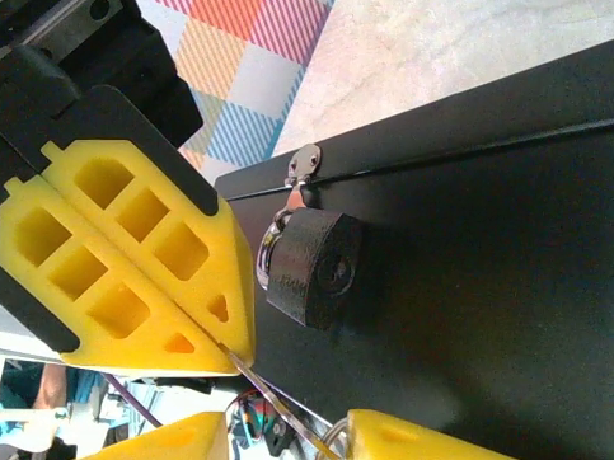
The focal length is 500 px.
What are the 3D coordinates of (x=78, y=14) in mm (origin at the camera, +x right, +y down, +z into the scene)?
(-59, -55, 126)

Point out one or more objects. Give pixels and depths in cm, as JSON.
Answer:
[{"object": "dark box", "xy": [512, 259], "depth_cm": 9.3}, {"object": "hasp", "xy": [304, 165], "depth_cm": 17.2}]

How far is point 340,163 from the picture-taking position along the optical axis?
0.155 m

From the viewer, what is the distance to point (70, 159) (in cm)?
10.9

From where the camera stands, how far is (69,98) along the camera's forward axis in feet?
0.363

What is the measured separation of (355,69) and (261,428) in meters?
0.400

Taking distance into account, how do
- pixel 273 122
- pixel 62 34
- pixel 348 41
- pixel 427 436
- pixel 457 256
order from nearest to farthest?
pixel 427 436
pixel 457 256
pixel 62 34
pixel 348 41
pixel 273 122

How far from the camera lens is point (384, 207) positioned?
5.17 inches

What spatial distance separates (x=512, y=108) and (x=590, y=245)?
0.103ft

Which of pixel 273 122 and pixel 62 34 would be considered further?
pixel 273 122

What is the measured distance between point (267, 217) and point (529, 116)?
119 millimetres

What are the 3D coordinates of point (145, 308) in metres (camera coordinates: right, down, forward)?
(-0.037, 0.018, 0.113)

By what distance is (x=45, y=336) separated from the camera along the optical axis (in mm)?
104

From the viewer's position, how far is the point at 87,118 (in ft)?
0.364

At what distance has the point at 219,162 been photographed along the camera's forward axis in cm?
76.7

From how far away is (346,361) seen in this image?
13.2cm

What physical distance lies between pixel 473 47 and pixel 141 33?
31.8cm

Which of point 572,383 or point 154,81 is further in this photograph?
point 154,81
